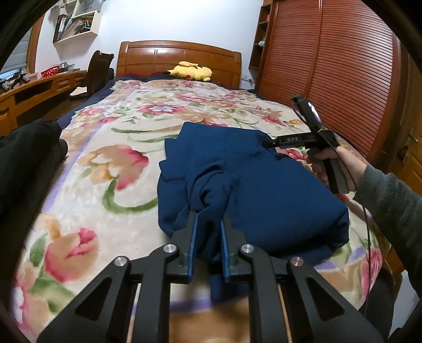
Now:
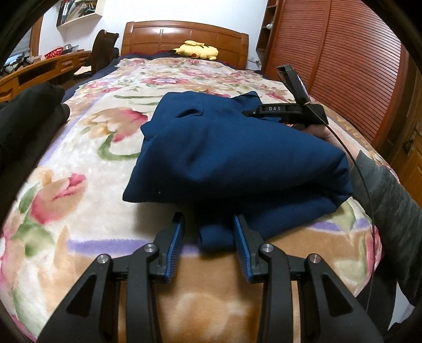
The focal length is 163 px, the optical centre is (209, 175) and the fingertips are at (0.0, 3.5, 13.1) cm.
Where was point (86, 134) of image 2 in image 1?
[88, 178]
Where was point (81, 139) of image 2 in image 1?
[83, 184]
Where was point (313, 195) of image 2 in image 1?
[316, 244]
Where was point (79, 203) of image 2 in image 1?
[95, 263]
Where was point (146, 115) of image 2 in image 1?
[147, 156]
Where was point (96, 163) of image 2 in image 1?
[103, 216]
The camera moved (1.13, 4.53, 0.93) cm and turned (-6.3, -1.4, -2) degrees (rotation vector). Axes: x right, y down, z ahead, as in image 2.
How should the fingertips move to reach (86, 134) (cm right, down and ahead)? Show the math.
Match in image 1: (88, 178)
Lens distortion: too large to triangulate
Depth by eye ≈ 21.7 cm
Right of the camera ≈ -21.5 cm
Down from the camera ≈ -7.1 cm
From the fingertips = (right, down, depth) - fingertips = (-21.5, -7.1, 21.7) - (0.0, 3.5, 13.1) = (-21.5, -10.6, 8.6) cm
Would the fingertips close on that exact spot? no
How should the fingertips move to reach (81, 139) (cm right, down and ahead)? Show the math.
Match in image 1: (83, 184)
Lens distortion: too large to triangulate
Depth by eye ≈ 20.5 cm
Right of the camera ≈ -21.5 cm
Down from the camera ≈ -5.9 cm
From the fingertips = (right, down, depth) - fingertips = (-21.5, -5.9, 20.5) - (0.0, 3.5, 13.1) = (-21.5, -9.4, 7.4) cm
Would the fingertips close on that exact spot? no
